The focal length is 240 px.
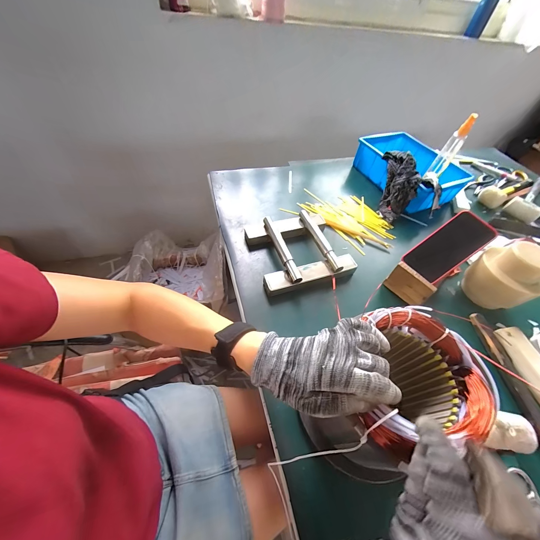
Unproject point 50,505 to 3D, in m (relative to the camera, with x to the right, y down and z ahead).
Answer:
(-0.184, 0.198, 0.201)

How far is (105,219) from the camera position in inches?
54.86

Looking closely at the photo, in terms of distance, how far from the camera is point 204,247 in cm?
110.9

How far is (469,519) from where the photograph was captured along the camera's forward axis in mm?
137

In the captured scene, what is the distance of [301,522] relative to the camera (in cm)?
30.9

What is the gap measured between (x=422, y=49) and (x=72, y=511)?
1.897 meters

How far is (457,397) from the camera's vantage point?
24.9cm

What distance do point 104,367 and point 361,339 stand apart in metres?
0.618

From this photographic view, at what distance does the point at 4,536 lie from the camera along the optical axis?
17.1 cm

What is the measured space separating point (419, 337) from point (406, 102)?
5.623 feet

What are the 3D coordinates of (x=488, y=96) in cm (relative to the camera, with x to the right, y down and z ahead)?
(116.0, -91.9, 127.2)

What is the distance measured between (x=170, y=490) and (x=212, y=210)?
1.239 m

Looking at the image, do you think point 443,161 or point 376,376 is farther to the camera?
point 443,161

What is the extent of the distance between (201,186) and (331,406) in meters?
1.277

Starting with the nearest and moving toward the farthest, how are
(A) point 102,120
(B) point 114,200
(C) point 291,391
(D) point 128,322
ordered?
(C) point 291,391, (D) point 128,322, (A) point 102,120, (B) point 114,200

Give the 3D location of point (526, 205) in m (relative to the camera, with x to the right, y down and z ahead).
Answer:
(0.710, -0.179, 0.664)

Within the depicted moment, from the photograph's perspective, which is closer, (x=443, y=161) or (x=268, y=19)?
(x=443, y=161)

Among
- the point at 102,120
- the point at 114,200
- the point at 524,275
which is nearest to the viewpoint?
the point at 524,275

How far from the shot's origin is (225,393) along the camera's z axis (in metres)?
0.576

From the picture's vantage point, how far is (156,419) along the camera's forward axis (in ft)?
1.492

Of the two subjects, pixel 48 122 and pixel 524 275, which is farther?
pixel 48 122

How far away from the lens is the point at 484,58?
1164 millimetres

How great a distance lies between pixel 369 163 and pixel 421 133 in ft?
3.878
